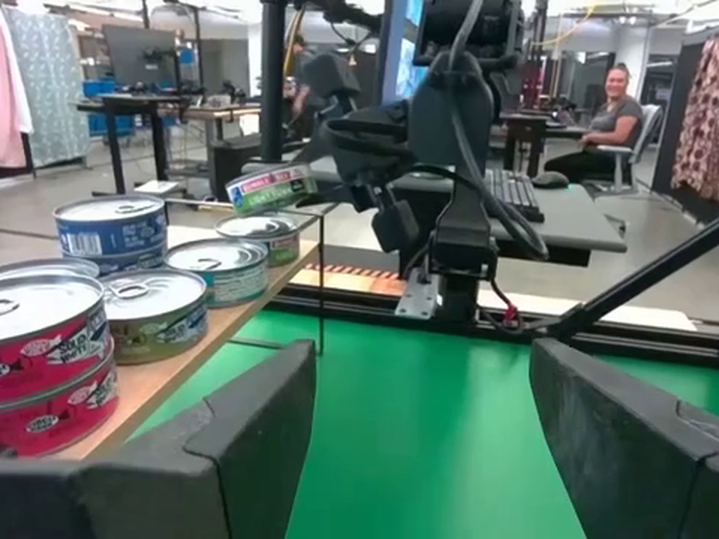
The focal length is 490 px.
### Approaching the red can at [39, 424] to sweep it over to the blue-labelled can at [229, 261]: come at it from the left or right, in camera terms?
left

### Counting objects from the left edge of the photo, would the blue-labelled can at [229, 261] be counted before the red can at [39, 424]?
no

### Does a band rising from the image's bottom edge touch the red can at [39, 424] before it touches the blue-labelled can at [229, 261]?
yes

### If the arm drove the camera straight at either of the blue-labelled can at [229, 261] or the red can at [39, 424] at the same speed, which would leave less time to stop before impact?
the red can

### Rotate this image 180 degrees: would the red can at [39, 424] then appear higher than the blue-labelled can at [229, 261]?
yes

